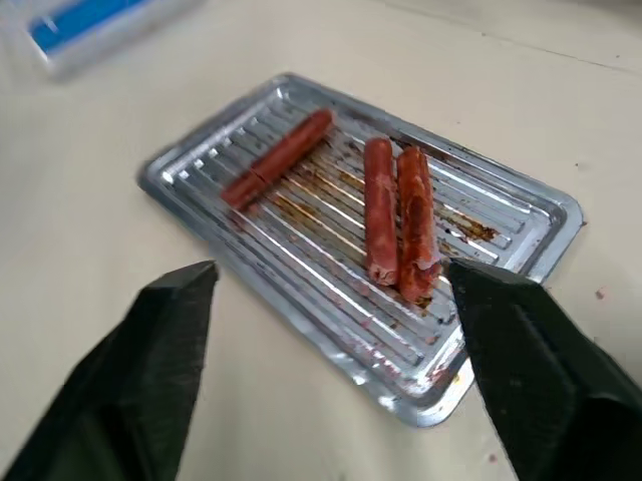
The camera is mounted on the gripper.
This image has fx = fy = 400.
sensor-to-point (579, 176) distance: 22.1 cm
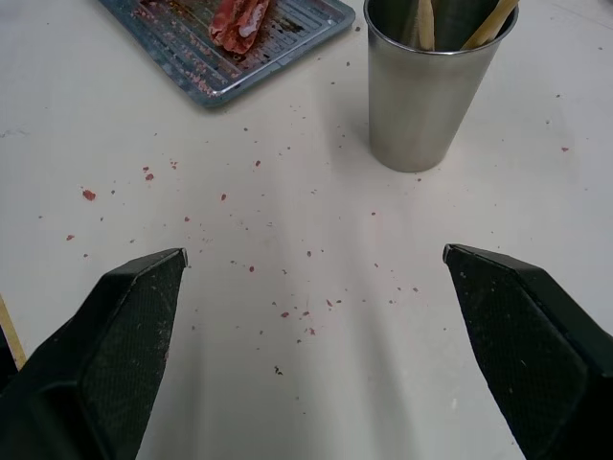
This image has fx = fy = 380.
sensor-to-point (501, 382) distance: 7.6 cm
